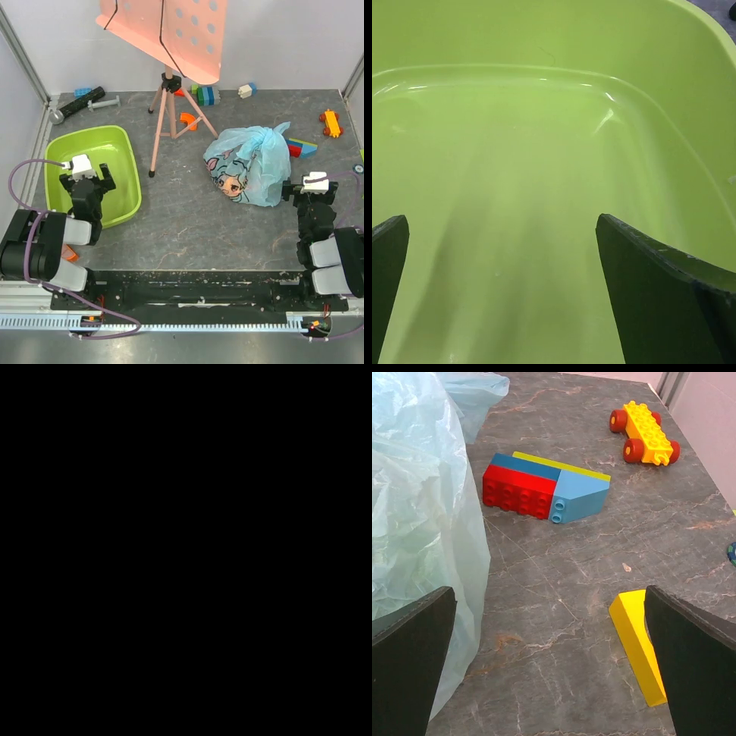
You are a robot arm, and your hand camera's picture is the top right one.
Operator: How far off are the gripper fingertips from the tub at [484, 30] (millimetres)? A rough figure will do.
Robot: about 159 mm
